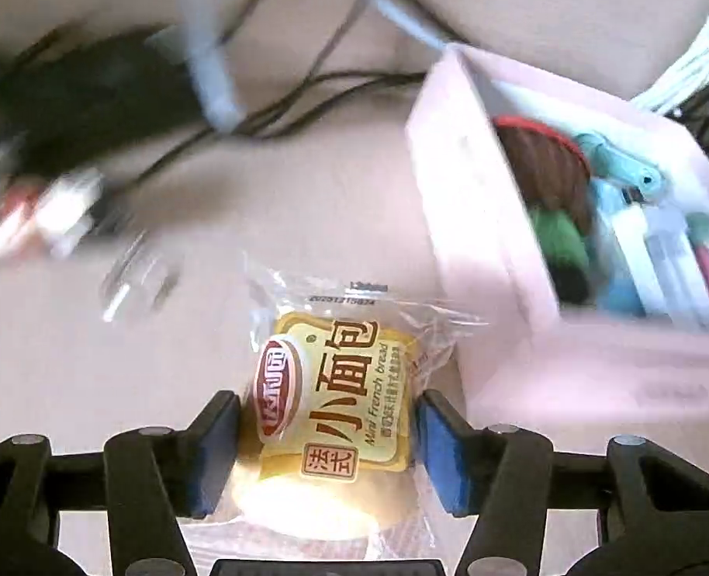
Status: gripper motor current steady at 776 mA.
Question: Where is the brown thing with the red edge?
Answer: inside the pink box

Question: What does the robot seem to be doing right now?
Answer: It seems to be grasping a packaged mini French bread with its gripper.

Question: For this photo, is the bread packet seen at (332, 411) or the surface at (8, 181) closer to the camera? Reply in plain English.
Answer: The bread packet seen at (332, 411) is the nearer one.

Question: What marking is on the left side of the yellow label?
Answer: a red oval logo with white characters

Question: In terms of distance to the camera, which is greater: the surface at (444, 265) or the pink box seen at (487, 248)? Reply in plain English.
Answer: The surface at (444, 265).

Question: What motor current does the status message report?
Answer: 776 mA

